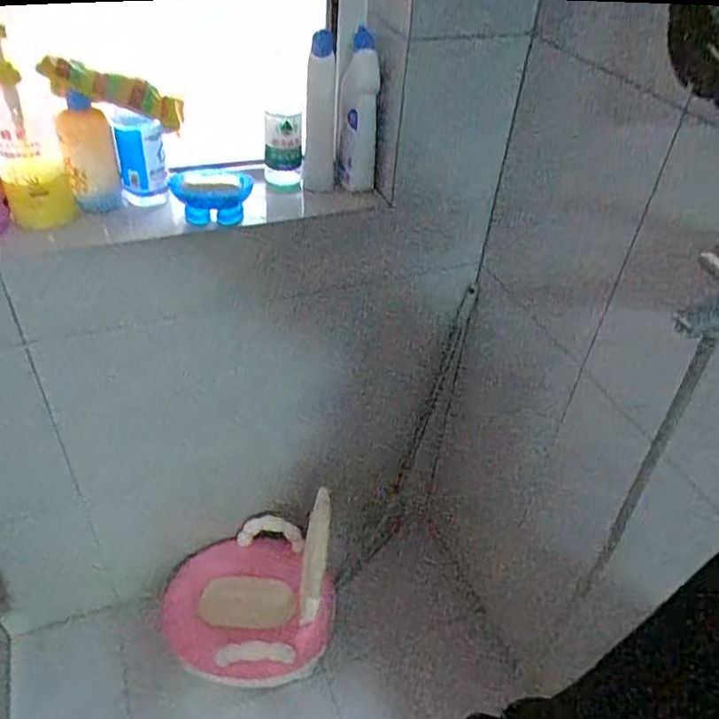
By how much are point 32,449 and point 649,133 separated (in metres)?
1.13

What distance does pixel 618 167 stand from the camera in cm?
68.1

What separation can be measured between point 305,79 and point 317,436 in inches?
27.66

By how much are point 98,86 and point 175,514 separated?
2.932 ft

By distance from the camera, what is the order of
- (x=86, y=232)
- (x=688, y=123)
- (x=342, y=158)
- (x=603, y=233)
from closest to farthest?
(x=688, y=123) < (x=603, y=233) < (x=86, y=232) < (x=342, y=158)

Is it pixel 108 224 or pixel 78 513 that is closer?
pixel 108 224

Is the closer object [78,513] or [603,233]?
[603,233]

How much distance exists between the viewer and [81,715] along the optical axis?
1320 mm

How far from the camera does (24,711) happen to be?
1.27 m

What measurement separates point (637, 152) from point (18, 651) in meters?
1.42

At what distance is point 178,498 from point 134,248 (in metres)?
0.61

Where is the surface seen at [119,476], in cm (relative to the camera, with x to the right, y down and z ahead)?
(-49.7, 24.3, 132.4)

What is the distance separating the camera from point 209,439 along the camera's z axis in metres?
1.36

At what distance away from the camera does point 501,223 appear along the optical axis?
67.0 cm

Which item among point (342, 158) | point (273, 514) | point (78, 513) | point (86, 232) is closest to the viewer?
point (86, 232)

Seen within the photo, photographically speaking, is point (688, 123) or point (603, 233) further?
point (603, 233)

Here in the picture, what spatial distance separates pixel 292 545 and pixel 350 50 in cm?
106.1

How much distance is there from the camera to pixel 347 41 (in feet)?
3.58

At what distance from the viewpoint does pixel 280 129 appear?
42.62 inches

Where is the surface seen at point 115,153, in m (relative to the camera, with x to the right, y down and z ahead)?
(-0.377, -0.318, 0.987)

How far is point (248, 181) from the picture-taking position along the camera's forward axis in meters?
1.06

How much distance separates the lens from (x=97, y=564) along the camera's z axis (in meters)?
1.38

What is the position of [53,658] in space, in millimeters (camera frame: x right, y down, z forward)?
(-636, 621, 1327)
